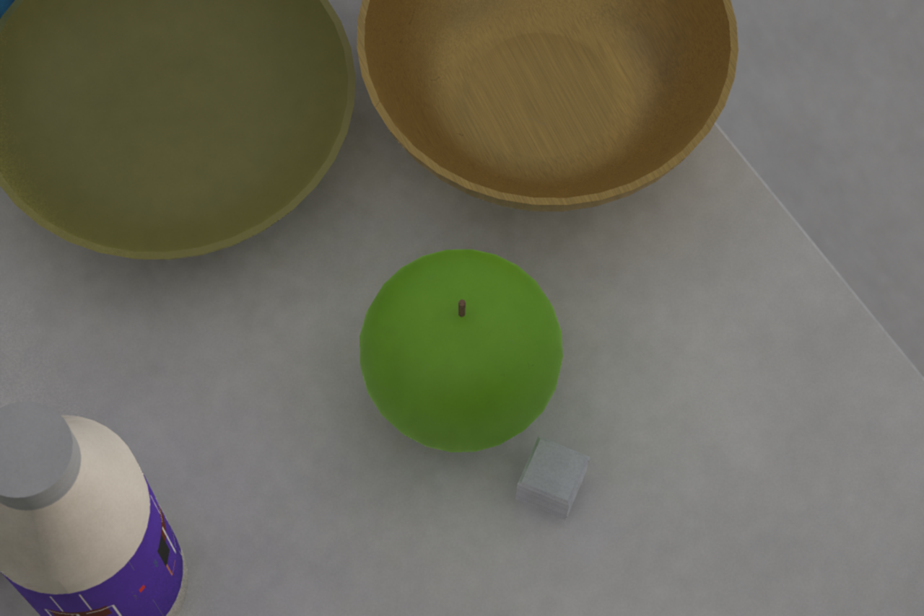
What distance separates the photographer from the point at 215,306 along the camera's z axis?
70.9 centimetres

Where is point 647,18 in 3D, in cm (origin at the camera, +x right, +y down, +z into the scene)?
(7.9, -12.3, 74.6)

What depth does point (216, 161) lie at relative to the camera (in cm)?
73.0

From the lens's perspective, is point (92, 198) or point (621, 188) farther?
point (92, 198)

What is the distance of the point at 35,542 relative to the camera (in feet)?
1.770

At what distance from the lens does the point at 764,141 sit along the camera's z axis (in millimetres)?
1197

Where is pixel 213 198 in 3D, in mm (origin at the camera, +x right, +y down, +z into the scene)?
(-102, -45, 724)

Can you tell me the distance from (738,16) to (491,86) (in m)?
0.431

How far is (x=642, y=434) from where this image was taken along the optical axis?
0.689 meters

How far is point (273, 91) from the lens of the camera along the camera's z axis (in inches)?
29.24

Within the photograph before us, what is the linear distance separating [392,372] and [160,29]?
21.1 centimetres

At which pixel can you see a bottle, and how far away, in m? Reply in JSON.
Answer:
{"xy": [82, 520], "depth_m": 0.541}

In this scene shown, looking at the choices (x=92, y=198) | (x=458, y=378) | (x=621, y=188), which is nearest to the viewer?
(x=458, y=378)

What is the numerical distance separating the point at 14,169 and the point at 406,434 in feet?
0.641

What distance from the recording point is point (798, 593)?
2.180ft

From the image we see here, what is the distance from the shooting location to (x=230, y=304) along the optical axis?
2.327ft

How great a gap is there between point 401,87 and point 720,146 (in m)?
0.137

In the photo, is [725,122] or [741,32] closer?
[741,32]
